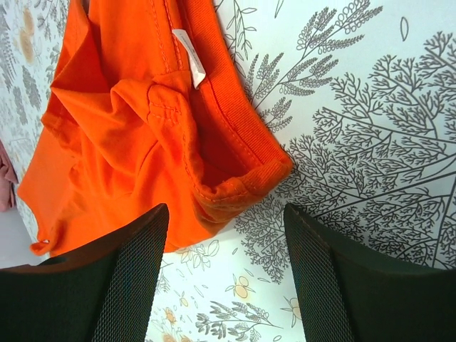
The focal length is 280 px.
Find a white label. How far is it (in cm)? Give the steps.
Pixel: (198, 73)
Edges: (180, 29), (200, 81)
Size in the image = √((200 − 180)² + (81 − 29)²) = 56 px
Actual size ≈ 2.7 cm
Distance = focal length × actual size / size in the image = 280 × 2.7 / 56 = 13.5 cm
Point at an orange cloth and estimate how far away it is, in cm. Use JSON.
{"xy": [141, 140], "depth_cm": 19.7}
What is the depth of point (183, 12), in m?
0.152
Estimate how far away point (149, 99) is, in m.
0.160
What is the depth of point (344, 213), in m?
0.131
